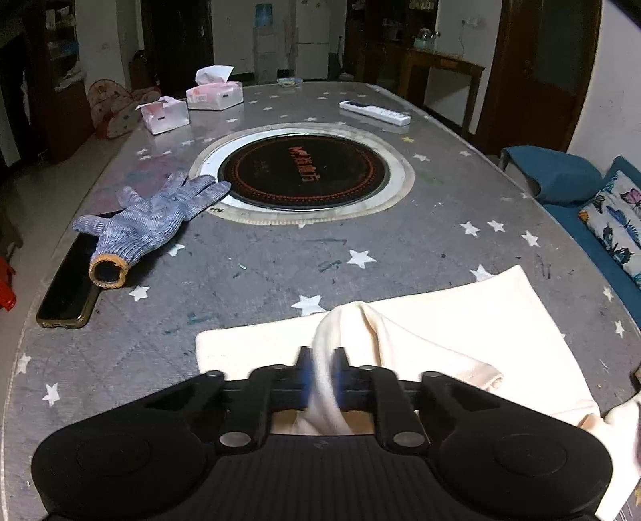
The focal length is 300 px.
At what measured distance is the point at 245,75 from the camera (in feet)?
12.07

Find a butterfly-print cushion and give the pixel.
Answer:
(617,225)

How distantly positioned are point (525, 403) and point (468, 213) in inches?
9.36

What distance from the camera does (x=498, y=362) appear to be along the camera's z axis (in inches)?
7.41

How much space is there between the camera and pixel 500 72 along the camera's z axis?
1521 millimetres

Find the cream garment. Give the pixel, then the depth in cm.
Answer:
(460,328), 20.8 cm

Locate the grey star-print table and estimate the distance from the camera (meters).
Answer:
(401, 240), 0.284 meters

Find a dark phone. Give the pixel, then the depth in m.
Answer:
[68,288], 0.217 m

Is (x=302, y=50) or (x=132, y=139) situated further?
(x=302, y=50)

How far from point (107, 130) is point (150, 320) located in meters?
3.36

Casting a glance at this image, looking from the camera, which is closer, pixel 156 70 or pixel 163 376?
pixel 163 376

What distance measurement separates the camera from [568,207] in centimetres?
97.4

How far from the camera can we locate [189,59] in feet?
10.24

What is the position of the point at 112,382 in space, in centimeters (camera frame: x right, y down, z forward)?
(-15.6, 7.5, 17.2)

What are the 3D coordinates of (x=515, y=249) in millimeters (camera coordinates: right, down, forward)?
(222, -37, 288)

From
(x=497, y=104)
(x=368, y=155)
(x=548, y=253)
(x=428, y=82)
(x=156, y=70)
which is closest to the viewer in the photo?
(x=548, y=253)

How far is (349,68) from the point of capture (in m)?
3.58

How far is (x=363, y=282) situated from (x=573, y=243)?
1.107 feet

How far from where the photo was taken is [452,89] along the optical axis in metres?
2.10

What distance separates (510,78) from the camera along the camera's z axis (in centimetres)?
153.6

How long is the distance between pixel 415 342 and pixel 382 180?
0.808ft
